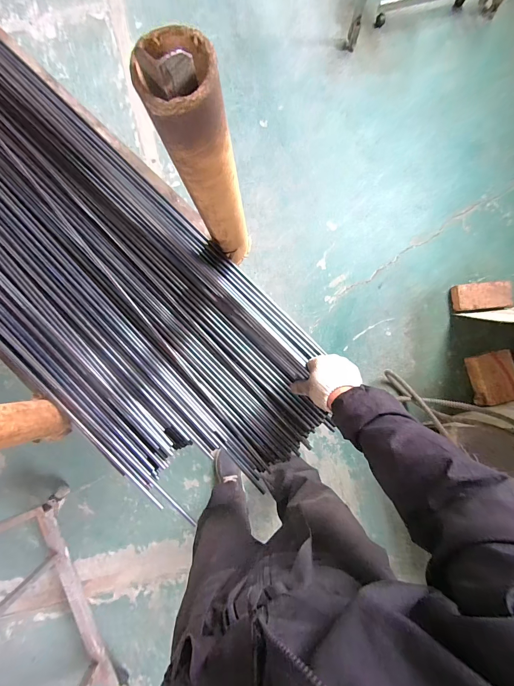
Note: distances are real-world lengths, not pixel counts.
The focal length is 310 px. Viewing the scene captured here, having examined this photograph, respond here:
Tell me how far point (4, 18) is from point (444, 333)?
2.575 meters

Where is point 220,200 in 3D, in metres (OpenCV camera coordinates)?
(-0.061, -0.235, 0.511)

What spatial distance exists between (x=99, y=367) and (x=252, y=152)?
1265 millimetres

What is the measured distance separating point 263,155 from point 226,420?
1303 mm

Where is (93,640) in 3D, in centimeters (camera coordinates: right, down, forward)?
(-59.4, 108.3, 112.8)

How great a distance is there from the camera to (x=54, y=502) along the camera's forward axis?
3.930 feet

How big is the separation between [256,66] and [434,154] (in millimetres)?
961

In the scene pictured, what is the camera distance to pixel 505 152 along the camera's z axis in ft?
4.691

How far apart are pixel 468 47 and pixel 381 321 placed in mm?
1480

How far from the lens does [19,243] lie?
0.757 m

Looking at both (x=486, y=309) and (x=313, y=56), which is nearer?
(x=486, y=309)

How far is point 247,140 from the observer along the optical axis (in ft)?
4.862

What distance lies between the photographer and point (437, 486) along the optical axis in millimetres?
351

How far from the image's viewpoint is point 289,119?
4.836 ft

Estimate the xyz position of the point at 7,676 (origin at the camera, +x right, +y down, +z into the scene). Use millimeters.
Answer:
(-1027, 1375, 1279)

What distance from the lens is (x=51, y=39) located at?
151.7cm

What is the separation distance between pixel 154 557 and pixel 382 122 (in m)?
2.180

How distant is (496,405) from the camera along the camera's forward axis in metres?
1.245

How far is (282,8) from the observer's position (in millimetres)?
1537

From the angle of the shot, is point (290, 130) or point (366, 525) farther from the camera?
point (290, 130)
